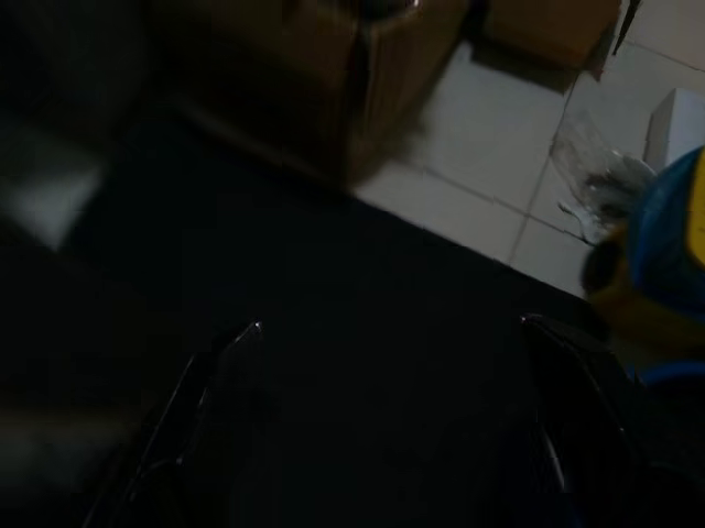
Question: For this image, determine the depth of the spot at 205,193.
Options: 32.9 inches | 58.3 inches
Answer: 32.9 inches

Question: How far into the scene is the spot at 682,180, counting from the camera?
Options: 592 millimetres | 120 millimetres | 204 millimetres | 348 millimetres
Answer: 592 millimetres

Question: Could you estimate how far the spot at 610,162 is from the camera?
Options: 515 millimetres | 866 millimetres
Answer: 866 millimetres

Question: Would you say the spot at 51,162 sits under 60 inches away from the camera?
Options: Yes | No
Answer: Yes

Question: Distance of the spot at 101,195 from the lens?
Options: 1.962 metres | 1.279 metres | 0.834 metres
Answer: 0.834 metres

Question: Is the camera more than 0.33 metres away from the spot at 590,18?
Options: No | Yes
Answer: Yes

